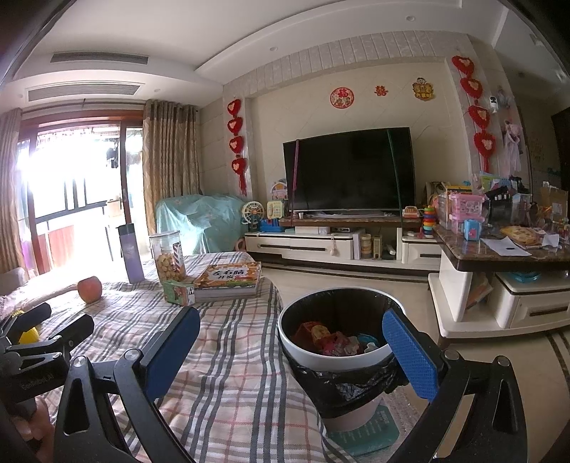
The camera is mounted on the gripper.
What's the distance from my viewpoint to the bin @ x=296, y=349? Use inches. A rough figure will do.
10 in

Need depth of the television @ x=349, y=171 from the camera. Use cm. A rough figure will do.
173 cm

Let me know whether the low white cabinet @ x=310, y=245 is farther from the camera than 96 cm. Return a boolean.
true

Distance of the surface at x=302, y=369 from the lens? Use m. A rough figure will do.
0.24 m

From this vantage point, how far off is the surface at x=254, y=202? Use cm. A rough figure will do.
229 cm

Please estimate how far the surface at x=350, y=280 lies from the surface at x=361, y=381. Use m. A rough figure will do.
1.49 m

